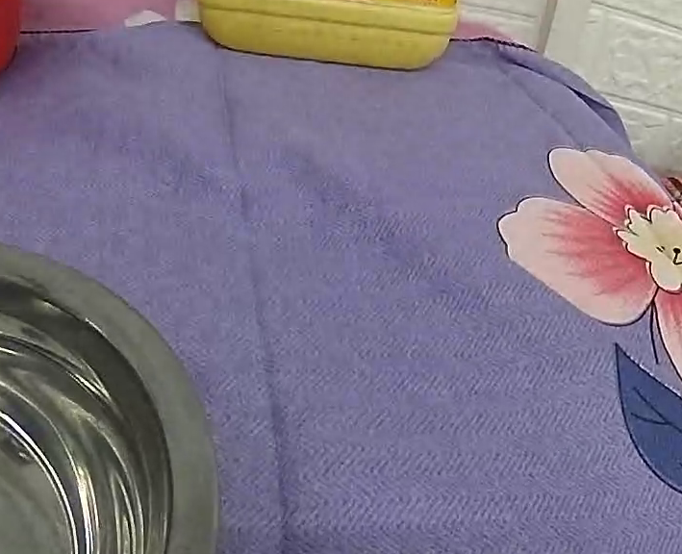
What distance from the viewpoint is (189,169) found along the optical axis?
0.272 metres

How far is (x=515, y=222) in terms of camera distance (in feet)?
0.926

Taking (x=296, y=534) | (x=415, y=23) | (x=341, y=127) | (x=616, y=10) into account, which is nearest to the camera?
(x=296, y=534)

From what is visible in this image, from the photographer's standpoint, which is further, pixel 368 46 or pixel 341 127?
pixel 368 46

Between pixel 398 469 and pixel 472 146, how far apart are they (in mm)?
191

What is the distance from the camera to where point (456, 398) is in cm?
20.1

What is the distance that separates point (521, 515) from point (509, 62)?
0.329 metres

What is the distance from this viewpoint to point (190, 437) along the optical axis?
12.4cm

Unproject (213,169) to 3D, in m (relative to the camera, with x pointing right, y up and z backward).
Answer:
(-0.048, 0.042, -0.274)

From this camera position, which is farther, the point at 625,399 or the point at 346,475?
the point at 625,399

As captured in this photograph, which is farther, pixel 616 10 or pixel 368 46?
pixel 616 10

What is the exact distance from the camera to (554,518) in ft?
0.572

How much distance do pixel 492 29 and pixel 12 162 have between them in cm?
34.3

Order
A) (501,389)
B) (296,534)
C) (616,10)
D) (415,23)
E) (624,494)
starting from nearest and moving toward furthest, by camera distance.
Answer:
(296,534)
(624,494)
(501,389)
(415,23)
(616,10)

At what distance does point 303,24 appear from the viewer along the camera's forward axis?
0.360 meters

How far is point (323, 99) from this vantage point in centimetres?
34.0

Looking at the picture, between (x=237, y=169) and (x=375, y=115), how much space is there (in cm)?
8.9

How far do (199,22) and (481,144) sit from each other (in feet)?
0.600

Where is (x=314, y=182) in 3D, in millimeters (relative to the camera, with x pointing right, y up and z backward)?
(-10, 37, -278)

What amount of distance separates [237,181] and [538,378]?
132mm

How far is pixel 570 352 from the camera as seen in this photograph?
224 mm

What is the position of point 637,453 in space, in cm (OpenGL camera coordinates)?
(9.0, -4.7, -19.6)

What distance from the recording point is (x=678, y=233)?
1.004 feet
